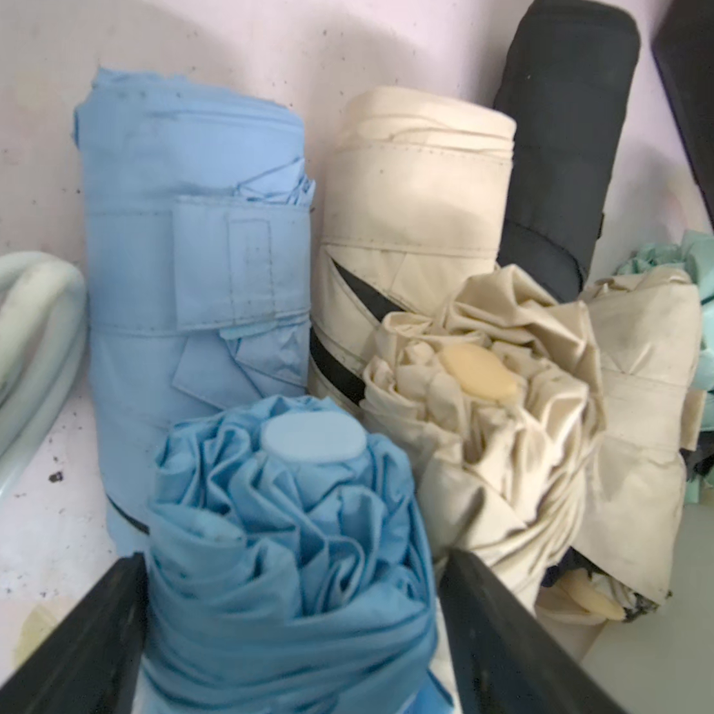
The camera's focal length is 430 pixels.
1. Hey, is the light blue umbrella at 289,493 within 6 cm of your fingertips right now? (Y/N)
Y
